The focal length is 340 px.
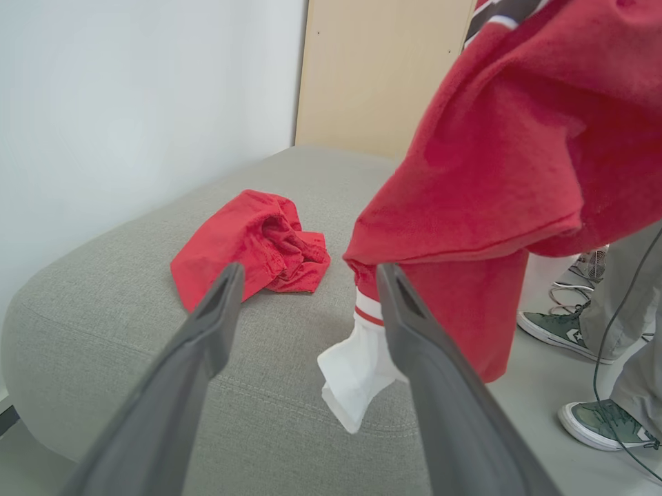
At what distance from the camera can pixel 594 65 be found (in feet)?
0.397

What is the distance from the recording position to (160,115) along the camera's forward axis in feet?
2.229

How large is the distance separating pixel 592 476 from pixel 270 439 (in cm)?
68.6

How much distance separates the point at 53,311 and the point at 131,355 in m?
0.111

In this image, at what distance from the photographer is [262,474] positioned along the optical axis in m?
0.322

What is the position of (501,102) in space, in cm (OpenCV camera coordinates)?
(6.8, -5.8, 13.7)

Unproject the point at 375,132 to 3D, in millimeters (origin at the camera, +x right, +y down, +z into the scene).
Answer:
(176, -464, 1354)

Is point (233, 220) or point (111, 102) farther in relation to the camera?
point (111, 102)

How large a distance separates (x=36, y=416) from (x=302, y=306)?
34.9 cm

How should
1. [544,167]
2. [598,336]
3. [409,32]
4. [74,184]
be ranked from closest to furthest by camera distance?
[544,167] → [74,184] → [598,336] → [409,32]

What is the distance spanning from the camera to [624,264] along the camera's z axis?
2.591 ft

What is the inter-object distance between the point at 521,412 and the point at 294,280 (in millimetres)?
651

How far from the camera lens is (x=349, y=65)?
1.266m

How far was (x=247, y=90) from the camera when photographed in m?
0.999

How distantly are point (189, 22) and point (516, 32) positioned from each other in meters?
0.792

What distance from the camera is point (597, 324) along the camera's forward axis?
87.4 cm

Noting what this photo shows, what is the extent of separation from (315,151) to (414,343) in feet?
3.215

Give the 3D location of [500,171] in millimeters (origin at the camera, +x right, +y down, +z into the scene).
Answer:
(72, -33, 146)

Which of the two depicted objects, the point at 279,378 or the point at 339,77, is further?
the point at 339,77

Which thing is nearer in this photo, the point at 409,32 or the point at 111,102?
the point at 111,102

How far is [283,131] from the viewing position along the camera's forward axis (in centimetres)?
137.5

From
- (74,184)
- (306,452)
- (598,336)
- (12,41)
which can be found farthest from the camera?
(598,336)

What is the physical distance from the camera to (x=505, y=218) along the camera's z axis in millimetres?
149
